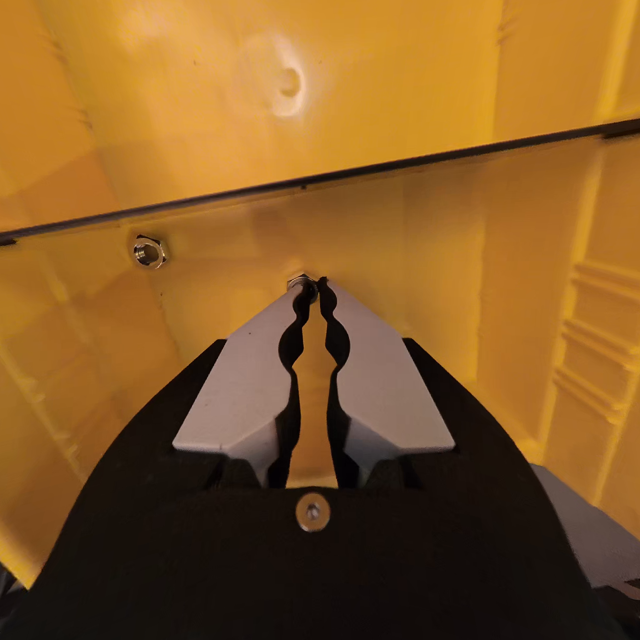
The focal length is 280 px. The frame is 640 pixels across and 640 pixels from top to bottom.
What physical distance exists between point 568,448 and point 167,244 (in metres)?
0.215

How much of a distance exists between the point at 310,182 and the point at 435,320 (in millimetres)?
126

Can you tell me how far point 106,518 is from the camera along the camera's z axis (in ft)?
0.170

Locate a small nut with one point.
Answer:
(301, 282)

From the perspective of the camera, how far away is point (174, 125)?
12.7cm

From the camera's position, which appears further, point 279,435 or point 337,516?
point 279,435

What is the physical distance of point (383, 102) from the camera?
12.8 centimetres

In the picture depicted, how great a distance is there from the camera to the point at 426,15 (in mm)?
117

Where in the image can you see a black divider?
[305,180]

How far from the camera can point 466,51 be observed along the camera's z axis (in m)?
0.122

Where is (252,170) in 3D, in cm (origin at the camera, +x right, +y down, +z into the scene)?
(-3.3, -7.2, 13.6)

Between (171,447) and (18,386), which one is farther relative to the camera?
(18,386)

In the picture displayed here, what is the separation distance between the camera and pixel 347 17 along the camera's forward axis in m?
0.116

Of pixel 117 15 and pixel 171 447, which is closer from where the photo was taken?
pixel 171 447

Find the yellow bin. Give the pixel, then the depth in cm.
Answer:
(343,67), 12.2 cm

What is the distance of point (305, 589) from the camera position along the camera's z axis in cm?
4.2

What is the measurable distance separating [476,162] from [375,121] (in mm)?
51

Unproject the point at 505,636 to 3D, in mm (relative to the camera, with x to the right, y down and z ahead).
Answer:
(24, 41, 38)

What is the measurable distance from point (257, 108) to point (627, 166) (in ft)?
0.447

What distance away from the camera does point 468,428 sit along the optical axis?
0.224ft
